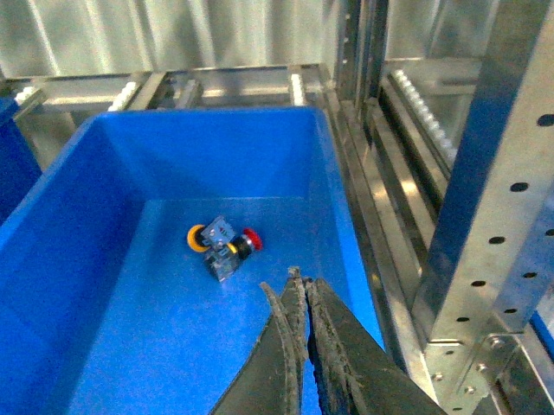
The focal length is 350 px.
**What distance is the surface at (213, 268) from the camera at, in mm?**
471

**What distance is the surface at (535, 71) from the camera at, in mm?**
197

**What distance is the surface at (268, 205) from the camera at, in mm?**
594

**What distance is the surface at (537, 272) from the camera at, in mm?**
301

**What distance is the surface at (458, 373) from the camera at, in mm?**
393

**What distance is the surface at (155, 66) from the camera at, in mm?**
1036

